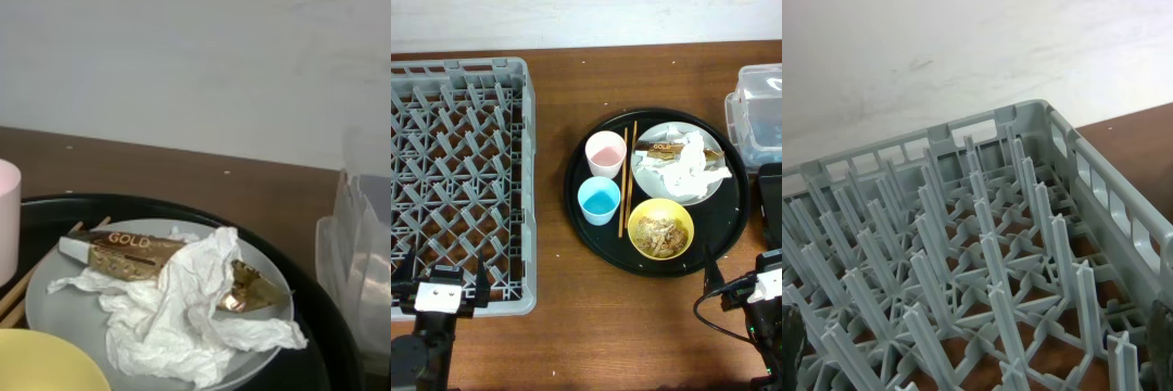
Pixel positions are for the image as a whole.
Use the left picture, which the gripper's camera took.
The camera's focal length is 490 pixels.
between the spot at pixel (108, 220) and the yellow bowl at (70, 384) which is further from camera The spot at pixel (108, 220)
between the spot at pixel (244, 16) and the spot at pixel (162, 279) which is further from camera The spot at pixel (244, 16)
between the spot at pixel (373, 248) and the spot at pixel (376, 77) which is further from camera The spot at pixel (376, 77)
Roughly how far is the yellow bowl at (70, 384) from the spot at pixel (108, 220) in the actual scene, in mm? Approx. 205 mm
